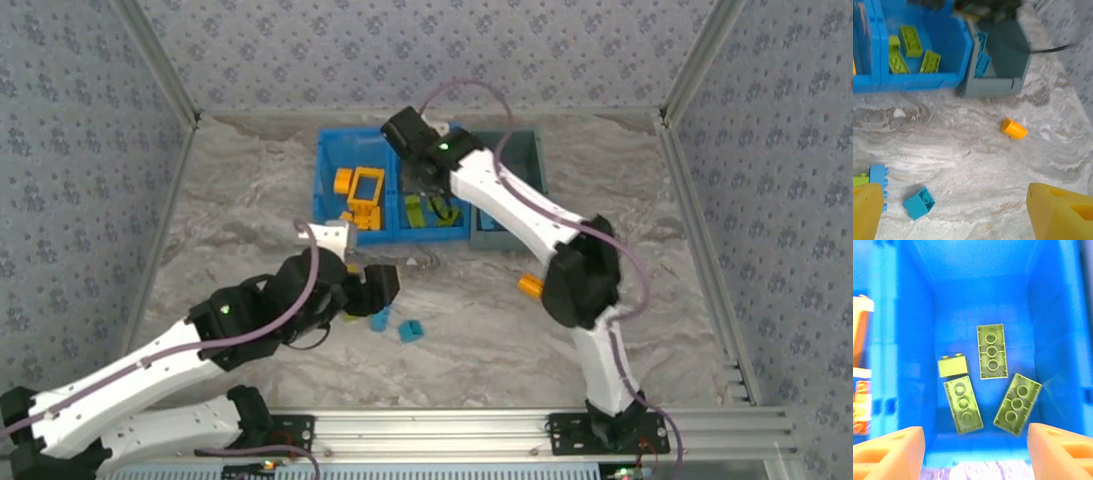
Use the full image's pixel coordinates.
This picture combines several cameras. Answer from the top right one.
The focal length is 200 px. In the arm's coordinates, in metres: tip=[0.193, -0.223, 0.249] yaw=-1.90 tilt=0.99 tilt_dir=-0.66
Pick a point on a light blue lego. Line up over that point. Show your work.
Light blue lego: at (878, 175)
Going straight down, the gripper lands at: (883, 209)
Offset right in the image ≈ -0.016 m
Offset up in the image ≈ 0.042 m
Image right, in the arm's axes = (cos(yaw), sin(yaw)) = (cos(-1.90), sin(-1.90)) = (-0.323, -0.946)
Image up, in the arm's axes = (-sin(yaw), cos(yaw)) = (0.946, -0.323)
Move = offset right × image right + offset up × image up = -0.016 × (-0.323, -0.946) + 0.042 × (0.946, -0.323) = (0.045, 0.002) m
Goal = tip + move = (0.193, -0.223) + (0.045, 0.002) = (0.238, -0.221) m
Length of the move = √(0.045² + 0.002²) = 0.045 m
Lined up already (within 0.02 m)? 0.045 ≥ 0.02, so no
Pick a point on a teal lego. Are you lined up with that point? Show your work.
Teal lego: at (918, 202)
Going straight down, the gripper lands at: (883, 209)
Offset right in the image ≈ 0.045 m
Offset up in the image ≈ 0.009 m
Image right, in the arm's axes = (cos(yaw), sin(yaw)) = (cos(-1.90), sin(-1.90)) = (-0.323, -0.946)
Image up, in the arm's axes = (-sin(yaw), cos(yaw)) = (0.946, -0.323)
Move = offset right × image right + offset up × image up = 0.045 × (-0.323, -0.946) + 0.009 × (0.946, -0.323) = (-0.006, -0.045) m
Goal = tip + move = (0.193, -0.223) + (-0.006, -0.045) = (0.187, -0.268) m
Length of the move = √((-0.006)² + (-0.045)²) = 0.045 m
Lined up (within 0.02 m)? 0.045 ≥ 0.02, so no
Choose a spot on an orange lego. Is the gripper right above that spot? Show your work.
Orange lego: at (1014, 128)
Going straight down, the gripper lands at: (883, 209)
Offset right in the image ≈ 0.236 m
Offset up in the image ≈ 0.160 m
Image right, in the arm's axes = (cos(yaw), sin(yaw)) = (cos(-1.90), sin(-1.90)) = (-0.323, -0.946)
Image up, in the arm's axes = (-sin(yaw), cos(yaw)) = (0.946, -0.323)
Move = offset right × image right + offset up × image up = 0.236 × (-0.323, -0.946) + 0.160 × (0.946, -0.323) = (0.075, -0.275) m
Goal = tip + move = (0.193, -0.223) + (0.075, -0.275) = (0.268, -0.498) m
Length of the move = √(0.075² + (-0.275)²) = 0.285 m
Lined up (within 0.02 m)? 0.285 ≥ 0.02, so no
